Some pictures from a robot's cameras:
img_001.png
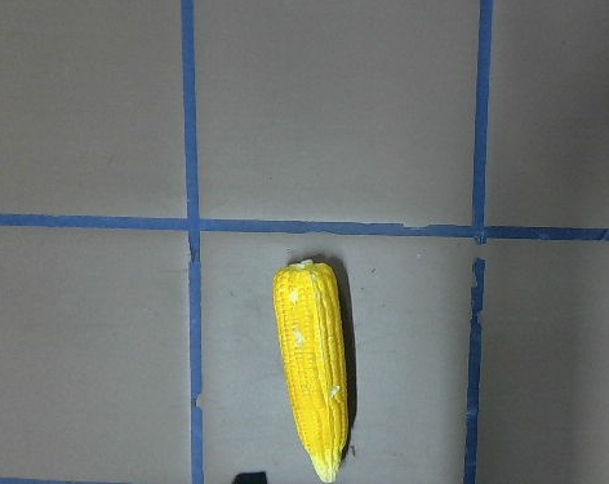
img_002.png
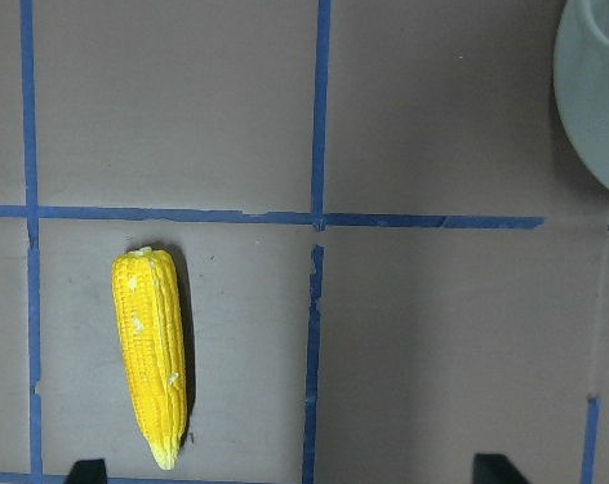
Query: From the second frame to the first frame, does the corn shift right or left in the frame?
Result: Right
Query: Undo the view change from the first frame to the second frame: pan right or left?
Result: Left
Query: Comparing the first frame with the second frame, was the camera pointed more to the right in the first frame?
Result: No
